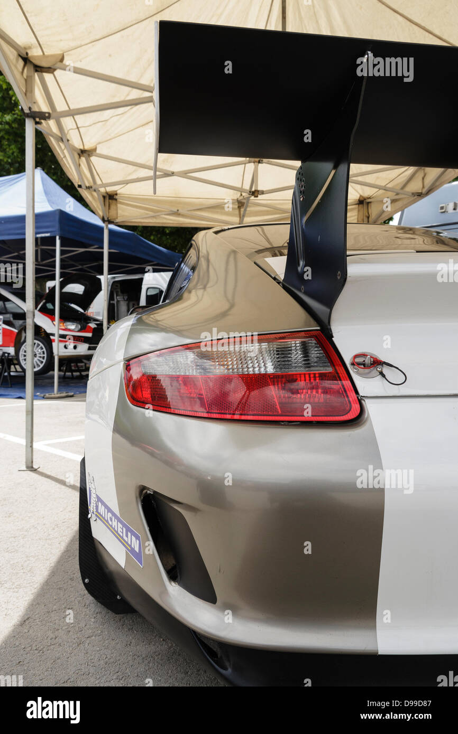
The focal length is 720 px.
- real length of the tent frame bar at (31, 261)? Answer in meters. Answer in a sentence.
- The estimated length of the tent frame bar at (31, 261) is 1.82 m.
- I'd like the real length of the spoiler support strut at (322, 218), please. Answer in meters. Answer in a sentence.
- Measured along its longest side, the spoiler support strut at (322, 218) is about 0.48 m.
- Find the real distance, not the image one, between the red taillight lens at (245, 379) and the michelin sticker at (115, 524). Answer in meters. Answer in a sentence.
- From the red taillight lens at (245, 379) to the michelin sticker at (115, 524) it is 0.43 m.
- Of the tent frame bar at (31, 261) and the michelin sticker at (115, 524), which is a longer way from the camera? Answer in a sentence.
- Comparing the tent frame bar at (31, 261) with the michelin sticker at (115, 524), the object at greater depth is the tent frame bar.
